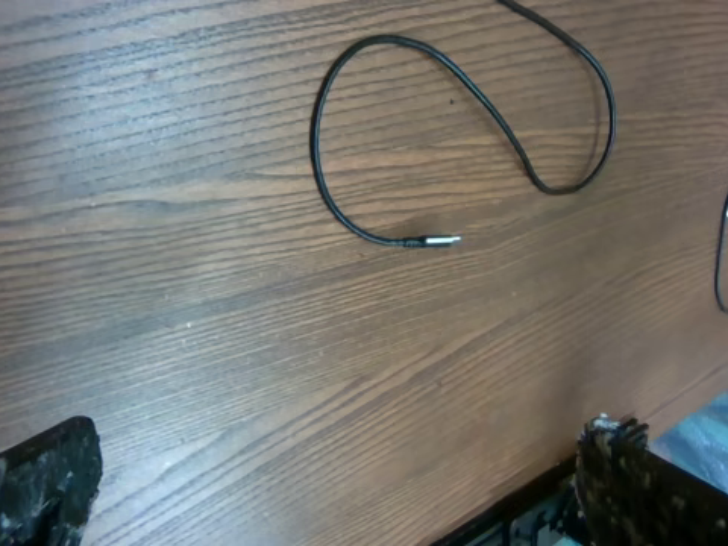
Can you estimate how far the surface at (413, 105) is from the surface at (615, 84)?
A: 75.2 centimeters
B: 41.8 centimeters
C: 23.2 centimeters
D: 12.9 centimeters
C
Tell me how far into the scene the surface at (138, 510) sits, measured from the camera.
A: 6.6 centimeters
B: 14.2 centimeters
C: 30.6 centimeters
C
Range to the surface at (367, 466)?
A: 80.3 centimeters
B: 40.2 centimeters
B
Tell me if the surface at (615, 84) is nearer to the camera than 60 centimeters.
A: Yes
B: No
A
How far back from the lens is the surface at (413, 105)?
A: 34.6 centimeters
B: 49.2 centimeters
A
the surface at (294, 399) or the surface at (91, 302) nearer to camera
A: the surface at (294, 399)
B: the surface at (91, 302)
B
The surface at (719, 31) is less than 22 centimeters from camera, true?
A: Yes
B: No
B
